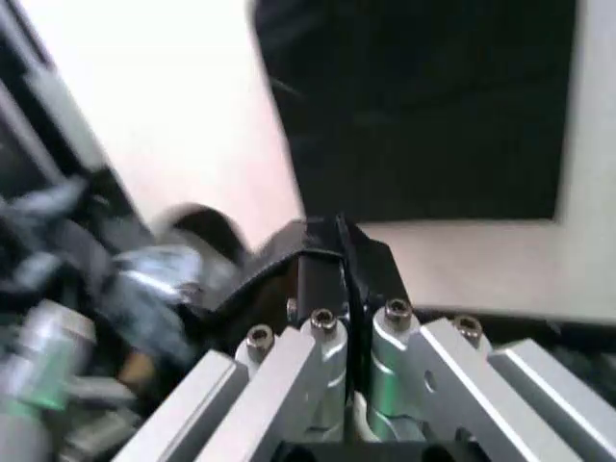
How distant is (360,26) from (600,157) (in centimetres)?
26.3

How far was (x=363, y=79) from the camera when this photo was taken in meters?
0.348

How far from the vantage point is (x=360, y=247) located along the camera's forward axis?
115 mm

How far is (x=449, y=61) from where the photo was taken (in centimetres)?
30.6

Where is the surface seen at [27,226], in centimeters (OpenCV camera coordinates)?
(-60.7, -1.2, 68.4)

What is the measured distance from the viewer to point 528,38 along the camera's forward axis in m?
0.273

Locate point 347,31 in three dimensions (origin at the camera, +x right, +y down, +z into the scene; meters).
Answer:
(0.048, -0.163, 0.333)

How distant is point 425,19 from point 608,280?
0.317m

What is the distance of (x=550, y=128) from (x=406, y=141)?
0.134 metres

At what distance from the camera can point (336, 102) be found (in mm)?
373

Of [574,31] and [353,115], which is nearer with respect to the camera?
[574,31]

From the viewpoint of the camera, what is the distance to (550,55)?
0.273 m

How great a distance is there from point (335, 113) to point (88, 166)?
89.5cm

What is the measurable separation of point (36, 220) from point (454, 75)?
83.9 cm

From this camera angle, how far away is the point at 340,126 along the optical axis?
0.384 meters

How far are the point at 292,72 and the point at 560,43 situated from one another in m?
0.263

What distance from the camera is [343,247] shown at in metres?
0.117

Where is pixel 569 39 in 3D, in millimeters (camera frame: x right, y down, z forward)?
(229, -125, 264)

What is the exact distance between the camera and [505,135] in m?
0.312
